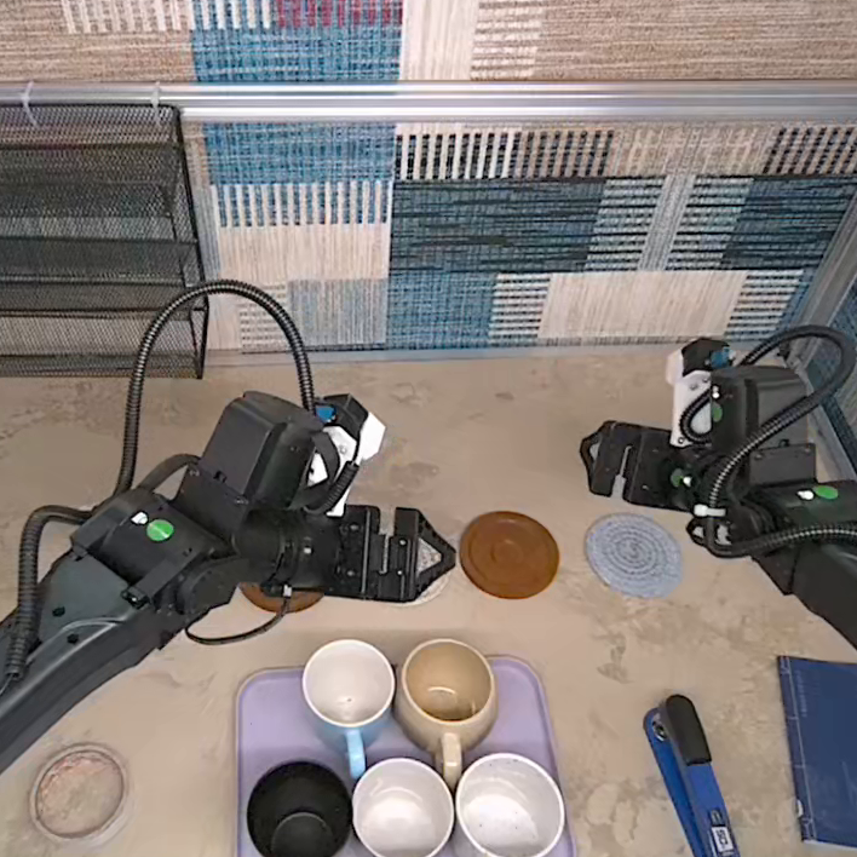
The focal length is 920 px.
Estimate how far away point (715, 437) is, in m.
0.690
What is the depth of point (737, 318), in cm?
123.0
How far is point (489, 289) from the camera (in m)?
1.195
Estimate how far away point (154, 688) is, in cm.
94.2
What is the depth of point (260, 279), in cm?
117.3
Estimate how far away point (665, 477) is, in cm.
76.7
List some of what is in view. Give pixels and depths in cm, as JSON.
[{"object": "beige ceramic mug", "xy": [446, 696], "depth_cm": 91.4}, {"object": "blue-grey woven round coaster", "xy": [633, 553], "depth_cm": 102.6}, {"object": "white mug blue handle", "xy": [345, 684], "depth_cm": 88.8}, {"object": "blue black stapler", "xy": [686, 763], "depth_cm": 84.2}, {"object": "black wire shelf rack", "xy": [58, 247], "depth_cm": 113.3}, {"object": "black mug", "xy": [299, 810], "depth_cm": 84.1}]
